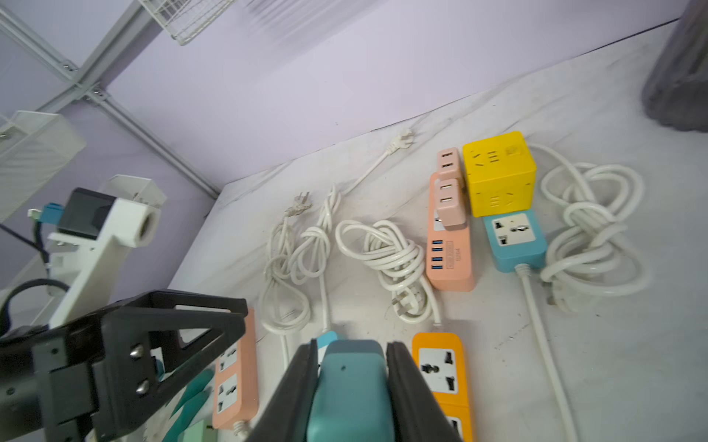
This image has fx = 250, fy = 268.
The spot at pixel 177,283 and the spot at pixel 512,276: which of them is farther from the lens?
The spot at pixel 177,283

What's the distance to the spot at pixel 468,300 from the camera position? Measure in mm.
283 mm

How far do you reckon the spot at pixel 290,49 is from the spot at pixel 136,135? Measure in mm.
533 mm

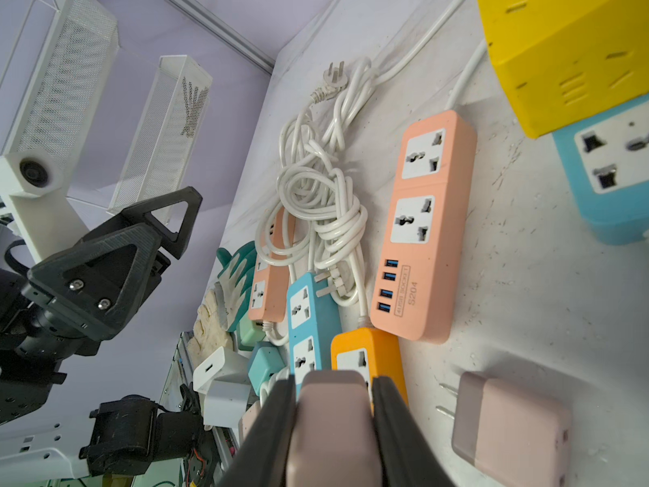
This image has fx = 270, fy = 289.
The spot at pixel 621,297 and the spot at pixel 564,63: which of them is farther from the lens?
The spot at pixel 621,297

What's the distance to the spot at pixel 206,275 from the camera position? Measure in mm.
762 mm

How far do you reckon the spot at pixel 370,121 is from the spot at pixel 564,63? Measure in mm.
237 mm

